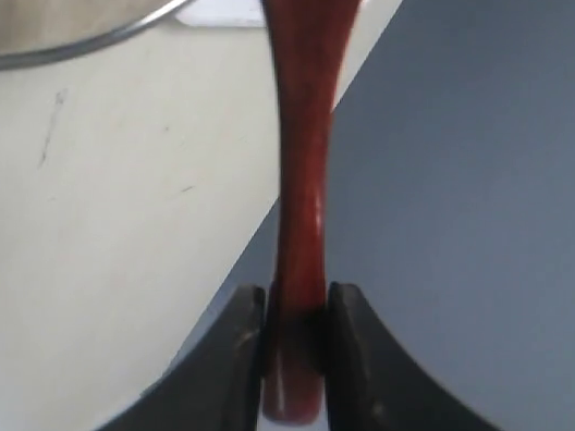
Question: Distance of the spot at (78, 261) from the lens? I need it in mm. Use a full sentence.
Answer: Measured from the camera, the spot at (78, 261) is 328 millimetres away.

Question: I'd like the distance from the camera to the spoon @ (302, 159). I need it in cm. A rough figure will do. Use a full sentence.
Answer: The spoon @ (302, 159) has a depth from the camera of 9 centimetres.

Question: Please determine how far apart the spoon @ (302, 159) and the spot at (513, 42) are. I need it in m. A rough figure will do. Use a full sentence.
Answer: Measured point to point, the spoon @ (302, 159) and the spot at (513, 42) are 0.62 metres apart.

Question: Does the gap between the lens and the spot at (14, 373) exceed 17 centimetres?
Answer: yes

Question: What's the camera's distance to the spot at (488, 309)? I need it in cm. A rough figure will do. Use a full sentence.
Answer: Along the camera's viewing axis, the spot at (488, 309) is 72 centimetres out.

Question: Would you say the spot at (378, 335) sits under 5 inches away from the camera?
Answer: yes

